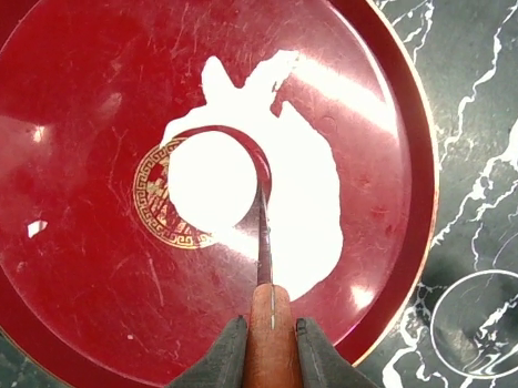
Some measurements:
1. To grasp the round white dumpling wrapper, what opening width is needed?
5.6 centimeters
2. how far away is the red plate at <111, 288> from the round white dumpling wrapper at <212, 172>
10.6 centimeters
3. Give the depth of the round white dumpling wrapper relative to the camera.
30.0 centimeters
